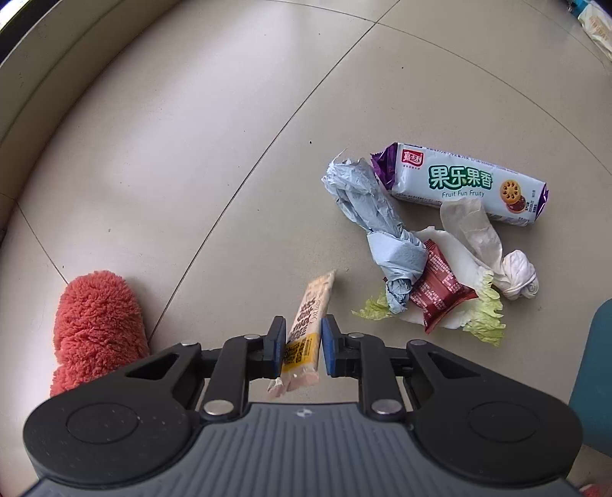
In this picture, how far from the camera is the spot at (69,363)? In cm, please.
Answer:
The spot at (69,363) sits about 18.3 cm away.
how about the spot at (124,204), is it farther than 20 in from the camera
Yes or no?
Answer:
no
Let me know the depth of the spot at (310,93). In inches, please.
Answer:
Roughly 12.5 in from the viewpoint.
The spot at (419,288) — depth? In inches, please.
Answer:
About 9.2 in.
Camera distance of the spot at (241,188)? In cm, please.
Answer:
I'd say 29.9 cm.
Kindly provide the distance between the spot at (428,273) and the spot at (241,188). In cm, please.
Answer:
They're about 20.6 cm apart.
